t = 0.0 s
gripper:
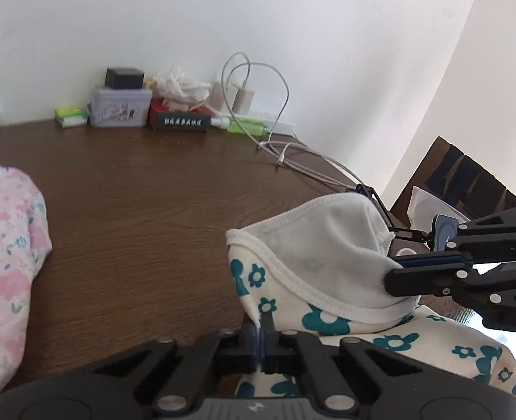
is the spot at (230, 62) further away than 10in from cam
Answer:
yes
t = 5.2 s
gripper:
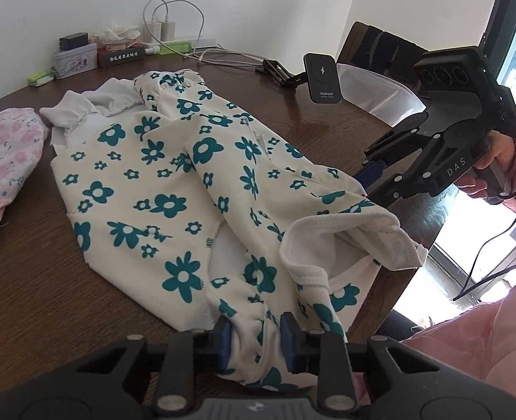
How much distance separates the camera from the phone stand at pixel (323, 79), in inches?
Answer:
approximately 16.9in
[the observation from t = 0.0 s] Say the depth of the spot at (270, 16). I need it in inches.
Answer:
approximately 20.2in
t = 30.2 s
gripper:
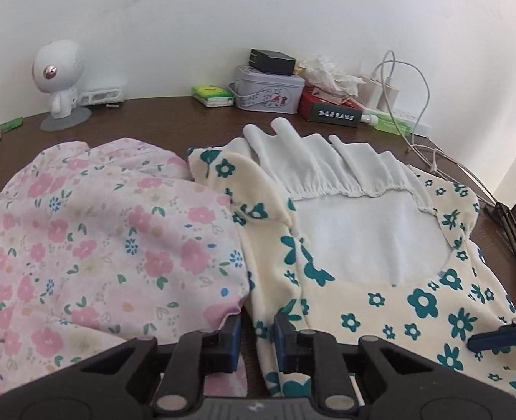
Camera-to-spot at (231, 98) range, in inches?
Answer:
approximately 17.3in
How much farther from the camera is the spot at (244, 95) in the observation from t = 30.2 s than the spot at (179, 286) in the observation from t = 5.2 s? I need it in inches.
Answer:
9.9in
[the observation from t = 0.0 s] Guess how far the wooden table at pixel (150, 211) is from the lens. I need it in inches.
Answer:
approximately 10.7in
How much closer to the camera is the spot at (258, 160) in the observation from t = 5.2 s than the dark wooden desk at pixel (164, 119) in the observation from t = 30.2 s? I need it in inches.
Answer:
4.3in
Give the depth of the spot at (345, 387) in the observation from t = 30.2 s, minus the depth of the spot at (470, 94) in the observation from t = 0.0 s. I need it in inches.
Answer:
-31.6in
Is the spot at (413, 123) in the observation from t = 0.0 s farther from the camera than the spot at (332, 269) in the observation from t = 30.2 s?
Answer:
yes
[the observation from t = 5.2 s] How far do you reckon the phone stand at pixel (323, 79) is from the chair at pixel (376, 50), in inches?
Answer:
approximately 23.5in
